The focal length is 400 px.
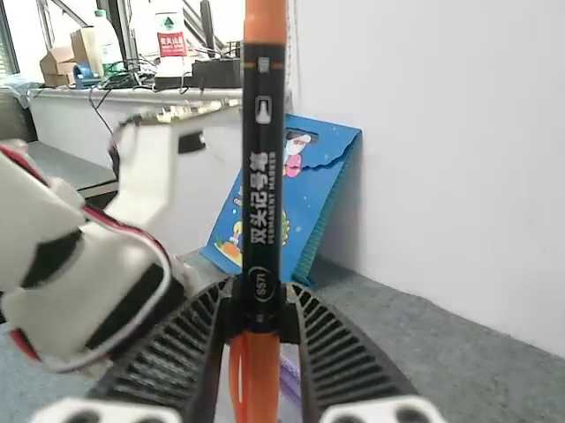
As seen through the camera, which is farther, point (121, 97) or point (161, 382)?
point (121, 97)

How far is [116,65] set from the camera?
129.5cm

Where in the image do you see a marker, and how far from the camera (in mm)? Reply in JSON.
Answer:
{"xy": [263, 176], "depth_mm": 111}

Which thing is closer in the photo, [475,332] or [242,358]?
[242,358]

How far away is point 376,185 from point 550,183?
0.203 metres

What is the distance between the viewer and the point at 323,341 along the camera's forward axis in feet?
0.320

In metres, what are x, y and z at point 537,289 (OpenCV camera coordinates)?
(0.267, 0.084, 0.433)

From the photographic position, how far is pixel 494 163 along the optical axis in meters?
0.428

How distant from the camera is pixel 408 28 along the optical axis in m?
0.458

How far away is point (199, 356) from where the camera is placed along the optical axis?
3.61 inches

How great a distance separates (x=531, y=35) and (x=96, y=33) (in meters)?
1.335

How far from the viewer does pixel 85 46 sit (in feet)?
4.408

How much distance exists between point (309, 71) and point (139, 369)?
0.549 m

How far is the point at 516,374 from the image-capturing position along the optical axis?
1.320 ft

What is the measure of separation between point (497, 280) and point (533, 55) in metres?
0.243

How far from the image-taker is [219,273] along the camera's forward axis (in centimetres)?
63.0

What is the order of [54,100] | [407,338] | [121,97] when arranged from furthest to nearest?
[54,100], [121,97], [407,338]

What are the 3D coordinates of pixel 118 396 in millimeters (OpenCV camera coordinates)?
(-33, 36, 77)
